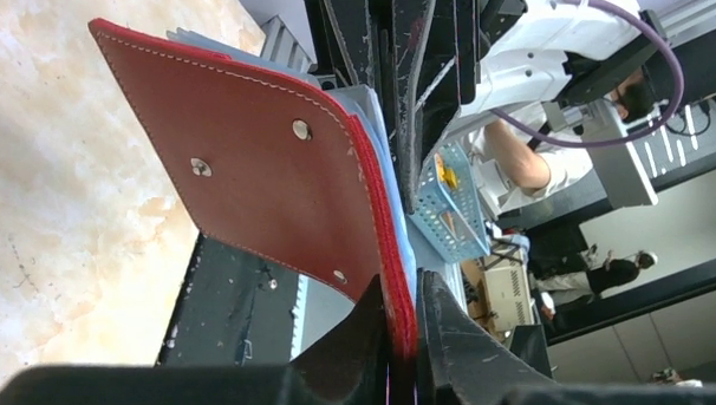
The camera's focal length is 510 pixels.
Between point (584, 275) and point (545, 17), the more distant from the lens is point (584, 275).
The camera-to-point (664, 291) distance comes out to 385.4 centimeters.
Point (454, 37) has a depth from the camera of 20.6 centimeters.
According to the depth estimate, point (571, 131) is 109.7 centimeters from the camera.
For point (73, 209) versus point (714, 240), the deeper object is point (714, 240).
